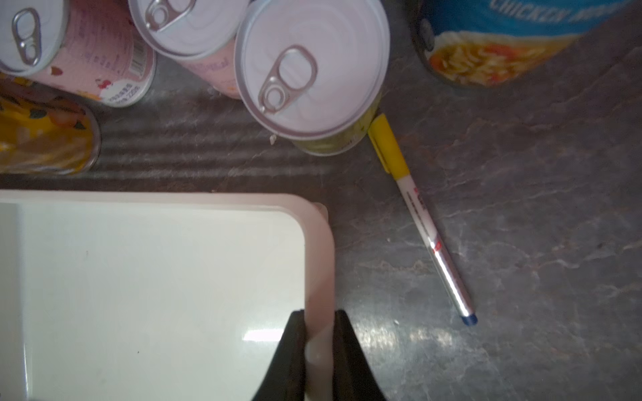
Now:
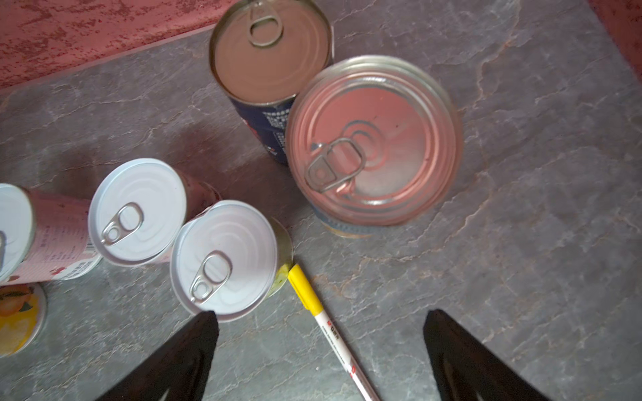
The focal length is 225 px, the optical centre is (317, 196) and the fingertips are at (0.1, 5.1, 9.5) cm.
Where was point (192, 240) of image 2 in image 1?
[263, 26]
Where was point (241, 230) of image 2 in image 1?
[336, 15]
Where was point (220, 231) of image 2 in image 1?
[303, 15]
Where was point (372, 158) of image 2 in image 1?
out of view
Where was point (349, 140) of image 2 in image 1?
out of view
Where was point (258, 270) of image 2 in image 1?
[358, 76]
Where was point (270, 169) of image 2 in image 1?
out of view
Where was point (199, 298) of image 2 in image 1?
[270, 108]
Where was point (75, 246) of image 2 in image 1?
[119, 56]
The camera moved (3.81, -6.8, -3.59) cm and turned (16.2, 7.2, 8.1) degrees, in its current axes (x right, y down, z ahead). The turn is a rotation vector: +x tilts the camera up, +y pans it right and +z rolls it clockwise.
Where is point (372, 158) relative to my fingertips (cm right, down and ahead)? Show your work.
Match in image 1: out of view, so can't triangulate
Depth ≈ 11.2 cm
Right of the camera = (x - centre x) · depth / focal length = (372 - 317) · 11.2 / 225 = 2.7 cm
Down from the camera = (y - centre y) · depth / focal length = (158 - 196) · 11.2 / 225 = -1.9 cm
From the fingertips = (right, down, depth) - fingertips = (2.7, -1.9, 11.2) - (0.1, 5.1, 9.5) = (2.6, -7.0, 1.7) cm
If I closed now, would that point be between the fingertips? no
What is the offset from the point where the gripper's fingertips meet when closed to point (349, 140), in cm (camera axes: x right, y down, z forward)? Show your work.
Match in image 1: out of view, so can't triangulate
Depth ≈ 11.4 cm
Right of the camera ≈ 1.7 cm
Down from the camera ≈ -2.6 cm
From the fingertips = (right, down, depth) - fingertips = (1.7, -2.6, 11.4) - (0.1, 5.1, 9.5) = (1.6, -7.7, 1.9) cm
If I closed now, would that point be between the fingertips? no
